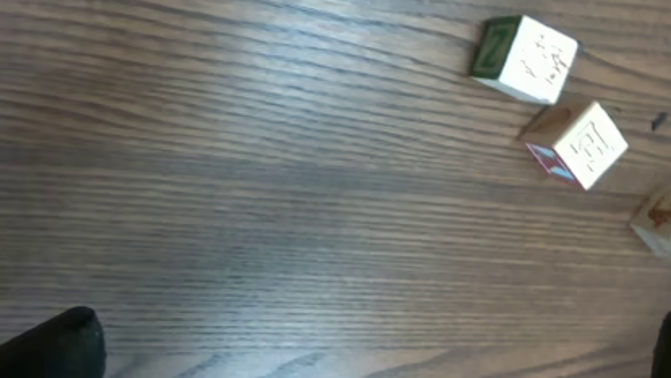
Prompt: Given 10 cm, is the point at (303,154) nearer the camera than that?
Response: no

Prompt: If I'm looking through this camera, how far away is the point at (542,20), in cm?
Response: 24.6 cm

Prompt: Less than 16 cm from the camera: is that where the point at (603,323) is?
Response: no

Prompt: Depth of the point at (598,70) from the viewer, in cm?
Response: 25.9 cm

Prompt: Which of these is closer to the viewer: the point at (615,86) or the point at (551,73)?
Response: the point at (551,73)

